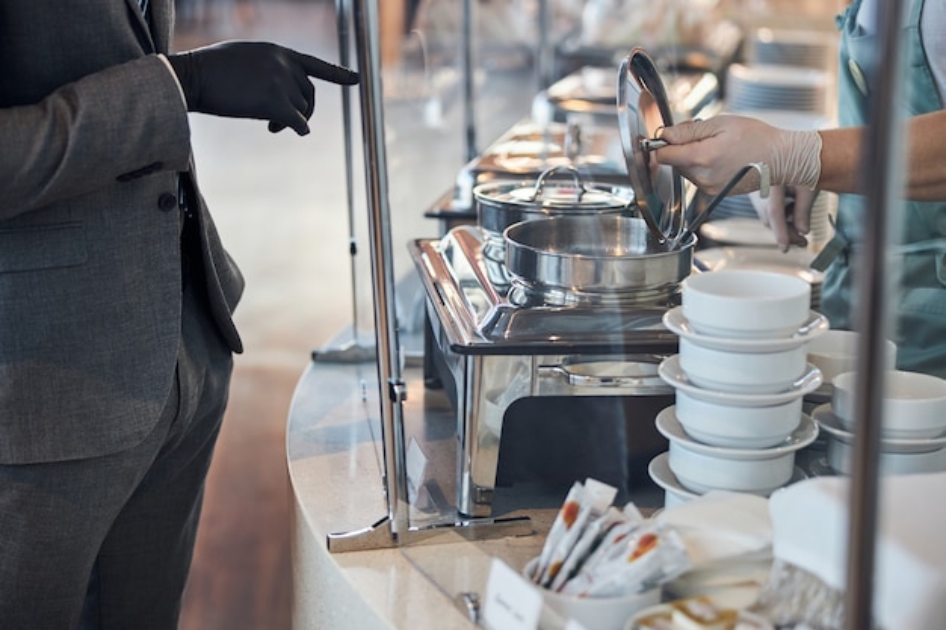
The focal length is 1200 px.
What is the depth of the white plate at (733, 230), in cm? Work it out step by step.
Endpoints: (700, 231), (774, 235)
Physical size ≈ 12.3 cm
Size in the image = sqrt((774 - 700)^2 + (235 - 231)^2) = 74 px
Depth = focal length * physical size / size in the image = 1200 * 12.3 / 74 = 199.5 cm
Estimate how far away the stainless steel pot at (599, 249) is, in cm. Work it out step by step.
Endpoints: (504, 254), (692, 254)
Physical size ≈ 19.7 cm
Size in the image = 692 - 504 = 188 px
Depth = focal length * physical size / size in the image = 1200 * 19.7 / 188 = 125.7 cm
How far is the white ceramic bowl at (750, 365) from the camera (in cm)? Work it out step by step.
Endpoints: (679, 362), (806, 368)
Physical size ≈ 11.2 cm
Size in the image = sqrt((806 - 679)^2 + (368 - 362)^2) = 127 px
Depth = focal length * physical size / size in the image = 1200 * 11.2 / 127 = 105.8 cm
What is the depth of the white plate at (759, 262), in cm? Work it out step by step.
Endpoints: (694, 257), (824, 274)
Physical size ≈ 19.4 cm
Size in the image = sqrt((824 - 694)^2 + (274 - 257)^2) = 131 px
Depth = focal length * physical size / size in the image = 1200 * 19.4 / 131 = 177.7 cm
